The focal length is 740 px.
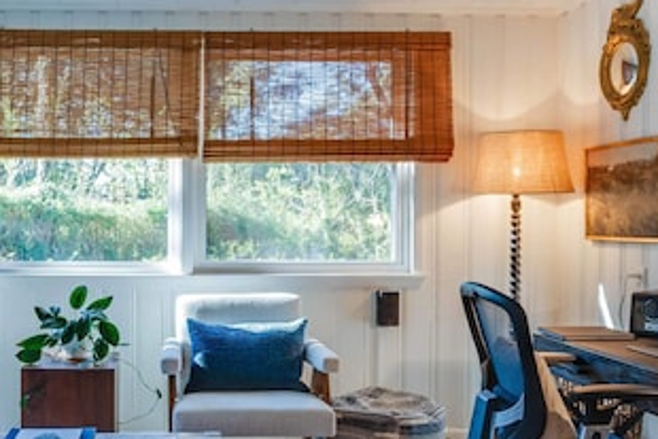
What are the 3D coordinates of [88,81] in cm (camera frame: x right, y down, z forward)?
(-124, -71, 366)

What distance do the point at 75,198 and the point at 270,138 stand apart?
1079 millimetres

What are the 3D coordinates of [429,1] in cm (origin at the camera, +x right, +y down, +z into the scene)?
(48, -110, 387)

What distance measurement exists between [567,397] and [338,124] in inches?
80.4

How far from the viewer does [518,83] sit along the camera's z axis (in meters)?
4.14

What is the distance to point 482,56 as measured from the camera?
4.10m

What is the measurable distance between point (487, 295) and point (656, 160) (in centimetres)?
145

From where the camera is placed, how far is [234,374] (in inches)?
126

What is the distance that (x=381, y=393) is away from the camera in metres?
3.73

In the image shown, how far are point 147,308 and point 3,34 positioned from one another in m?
1.59

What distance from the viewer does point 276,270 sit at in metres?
3.94

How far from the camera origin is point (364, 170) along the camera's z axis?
4.08 metres

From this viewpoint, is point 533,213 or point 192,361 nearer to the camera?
point 192,361

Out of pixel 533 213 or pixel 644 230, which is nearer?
pixel 644 230

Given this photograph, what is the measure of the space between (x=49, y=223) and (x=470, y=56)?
239 centimetres

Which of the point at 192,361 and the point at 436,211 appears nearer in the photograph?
the point at 192,361

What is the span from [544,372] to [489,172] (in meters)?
1.56

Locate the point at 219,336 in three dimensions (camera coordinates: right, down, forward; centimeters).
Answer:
(-49, 52, 326)

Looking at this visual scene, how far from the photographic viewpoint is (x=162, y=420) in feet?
12.2

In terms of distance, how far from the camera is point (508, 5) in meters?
3.98

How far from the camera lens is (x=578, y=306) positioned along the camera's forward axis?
407 centimetres
